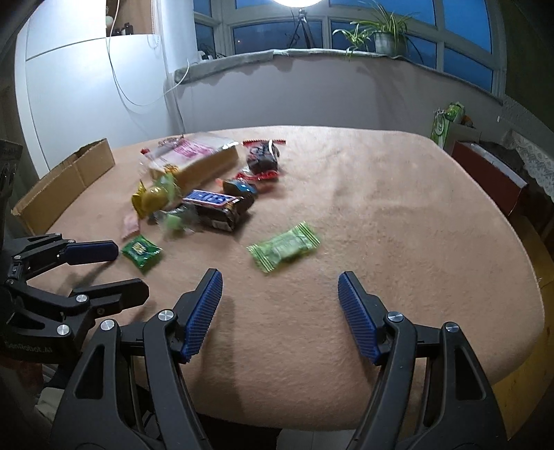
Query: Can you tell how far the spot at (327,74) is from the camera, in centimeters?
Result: 61.7 cm, roughly.
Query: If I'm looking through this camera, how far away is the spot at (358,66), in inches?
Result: Maybe 22.7 in.
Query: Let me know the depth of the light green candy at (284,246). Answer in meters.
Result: The camera is 0.148 m from the light green candy at (284,246).
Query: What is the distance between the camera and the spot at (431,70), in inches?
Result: That's 19.5 in.
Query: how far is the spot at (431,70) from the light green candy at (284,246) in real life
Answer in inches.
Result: Looks like 34.9 in.
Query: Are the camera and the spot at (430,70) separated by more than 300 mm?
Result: Yes
